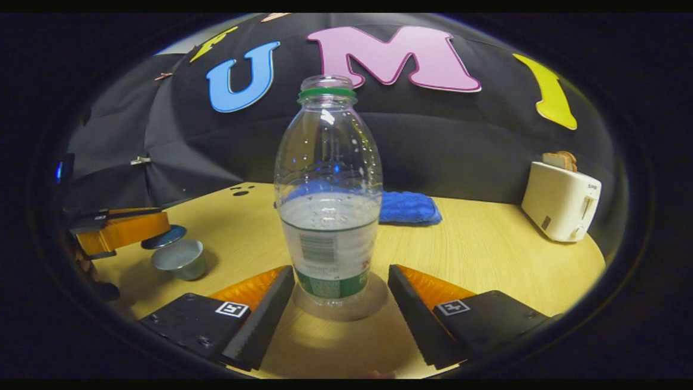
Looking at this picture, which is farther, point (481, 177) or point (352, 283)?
point (481, 177)

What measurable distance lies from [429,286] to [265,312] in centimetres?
10.4

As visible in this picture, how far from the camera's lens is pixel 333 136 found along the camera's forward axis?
3.66 inches

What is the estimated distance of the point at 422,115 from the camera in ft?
1.284

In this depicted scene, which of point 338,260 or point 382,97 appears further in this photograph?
point 382,97

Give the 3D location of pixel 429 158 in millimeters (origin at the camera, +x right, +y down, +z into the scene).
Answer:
(232, -119, 458)

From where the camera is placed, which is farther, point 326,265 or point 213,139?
point 213,139

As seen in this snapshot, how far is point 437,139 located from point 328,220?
45.2 cm

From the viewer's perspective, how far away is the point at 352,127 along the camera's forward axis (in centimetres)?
9.7

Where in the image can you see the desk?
(494, 262)

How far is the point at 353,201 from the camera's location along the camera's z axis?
0.325 ft

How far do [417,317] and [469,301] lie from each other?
33 millimetres

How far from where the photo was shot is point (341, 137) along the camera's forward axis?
3.69 inches

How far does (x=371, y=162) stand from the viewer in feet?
0.338

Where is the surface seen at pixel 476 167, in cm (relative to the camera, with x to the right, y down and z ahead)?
(38.0, -10.2, 41.5)

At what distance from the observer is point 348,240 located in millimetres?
104

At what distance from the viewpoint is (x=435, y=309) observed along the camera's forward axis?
6.6 cm

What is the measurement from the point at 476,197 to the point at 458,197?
0.070m
